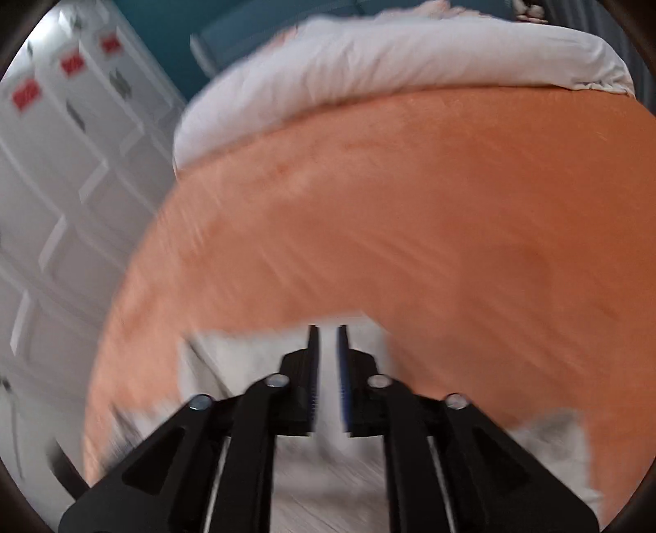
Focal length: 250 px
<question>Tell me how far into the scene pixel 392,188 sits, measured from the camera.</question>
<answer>300 mm.</answer>
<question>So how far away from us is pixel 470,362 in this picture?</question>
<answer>161 mm.</answer>
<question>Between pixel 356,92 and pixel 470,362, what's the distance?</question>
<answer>598 mm.</answer>
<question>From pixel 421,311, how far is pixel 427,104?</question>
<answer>424 mm.</answer>
